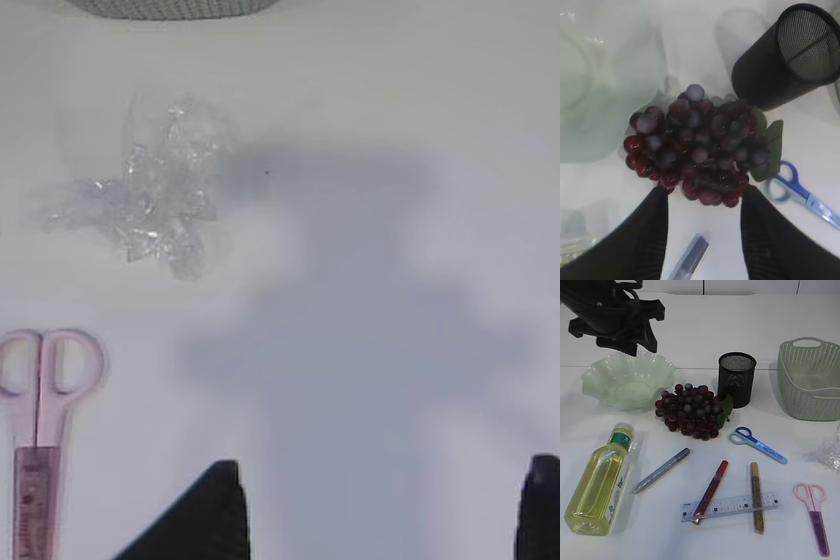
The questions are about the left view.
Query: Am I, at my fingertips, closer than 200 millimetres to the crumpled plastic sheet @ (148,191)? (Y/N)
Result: N
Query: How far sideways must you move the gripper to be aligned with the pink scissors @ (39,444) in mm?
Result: left by 151
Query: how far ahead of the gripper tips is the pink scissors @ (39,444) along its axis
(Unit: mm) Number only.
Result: 185
